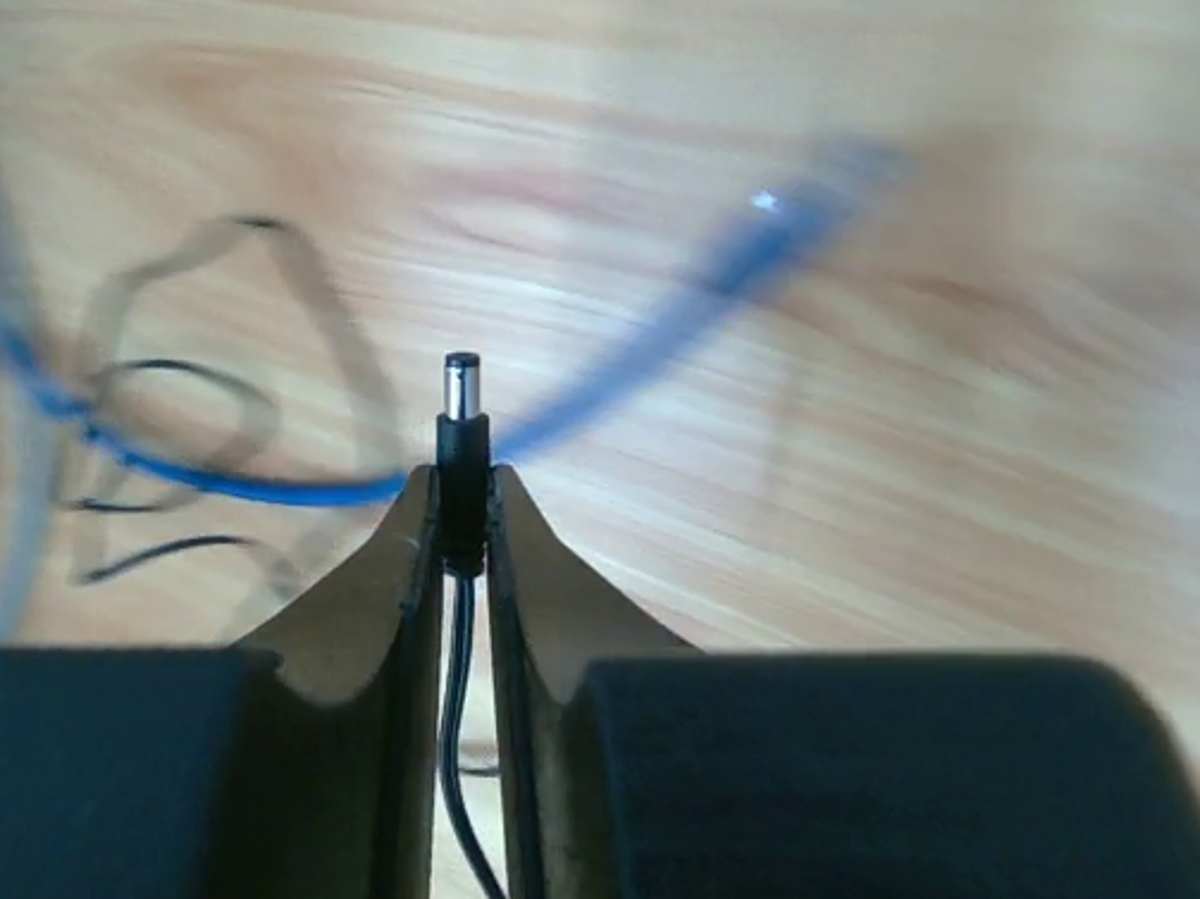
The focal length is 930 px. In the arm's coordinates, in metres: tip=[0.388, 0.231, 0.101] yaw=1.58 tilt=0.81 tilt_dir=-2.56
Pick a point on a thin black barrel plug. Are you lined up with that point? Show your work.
Thin black barrel plug: pixel (461, 430)
Spot straight below the gripper: (649, 392)
Error right in the image ≈ 0.007 m, after correcting for the viewing angle (in raw pixels, the point is left of the landing spot)
Error up in the image ≈ 0.016 m, after correcting for the viewing angle (in raw pixels, the point is below the landing spot)
Image right, in the arm's axes = (cos(yaw), sin(yaw)) = (cos(1.58), sin(1.58)) = (-0.009, 1.000)
Image up, in the arm's axes = (-sin(yaw), cos(yaw)) = (-1.000, -0.009)
Move = error right × image right + error up × image up = 0.007 × (-0.009, 1.000) + 0.016 × (-1.000, -0.009) = (-0.016, 0.007) m
Goal = tip + move = (0.388, 0.231) + (-0.016, 0.007) = (0.372, 0.238) m
Length of the move = √((-0.016)² + 0.007²) = 0.017 m
Lined up (within 0.02 m)? 0.017 < 0.02, so yes
